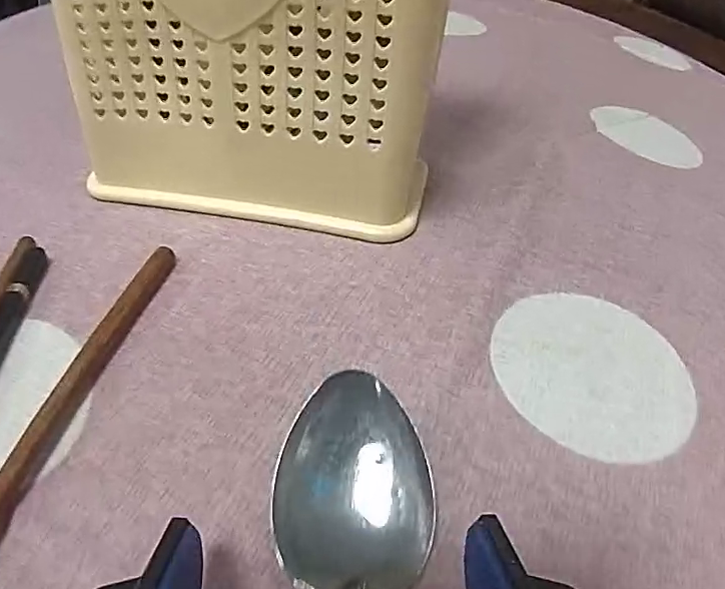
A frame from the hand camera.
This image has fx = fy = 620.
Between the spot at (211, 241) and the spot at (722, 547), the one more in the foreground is the spot at (722, 547).
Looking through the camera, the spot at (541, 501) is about 5.8 in away.
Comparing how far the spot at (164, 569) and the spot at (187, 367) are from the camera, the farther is the spot at (187, 367).
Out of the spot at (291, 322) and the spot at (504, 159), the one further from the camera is the spot at (504, 159).
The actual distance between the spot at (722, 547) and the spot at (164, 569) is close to 5.7 in.
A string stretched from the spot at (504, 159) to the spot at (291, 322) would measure 5.7 in.
